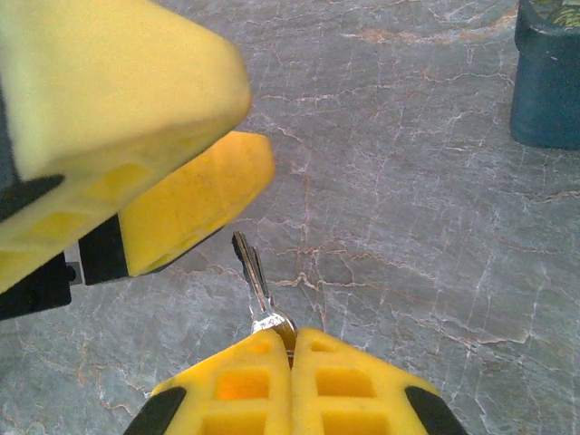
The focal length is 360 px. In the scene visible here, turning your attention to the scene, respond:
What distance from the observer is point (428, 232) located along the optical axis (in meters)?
0.17

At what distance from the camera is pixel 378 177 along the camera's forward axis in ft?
0.64

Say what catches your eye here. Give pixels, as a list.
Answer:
- key [256,275]

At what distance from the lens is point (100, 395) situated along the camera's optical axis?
22.9 centimetres

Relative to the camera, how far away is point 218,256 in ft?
0.74

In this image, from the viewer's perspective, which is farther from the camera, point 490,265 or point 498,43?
point 498,43

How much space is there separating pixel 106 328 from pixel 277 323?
21.0cm

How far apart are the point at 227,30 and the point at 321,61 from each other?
0.11 m

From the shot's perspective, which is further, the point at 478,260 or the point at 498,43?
the point at 498,43

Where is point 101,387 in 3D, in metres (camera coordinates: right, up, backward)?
(-0.126, -0.114, -0.231)

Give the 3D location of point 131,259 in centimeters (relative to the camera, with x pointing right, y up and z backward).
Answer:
(-5.4, -1.5, -11.7)

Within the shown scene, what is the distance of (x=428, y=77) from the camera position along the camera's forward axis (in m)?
0.20

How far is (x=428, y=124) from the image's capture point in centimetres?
19.2

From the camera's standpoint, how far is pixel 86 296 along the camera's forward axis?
10.55 inches

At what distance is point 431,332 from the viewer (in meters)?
0.16

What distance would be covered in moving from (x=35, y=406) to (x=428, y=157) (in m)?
0.31

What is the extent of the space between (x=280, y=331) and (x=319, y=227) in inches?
4.58

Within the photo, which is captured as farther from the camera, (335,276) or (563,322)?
(335,276)
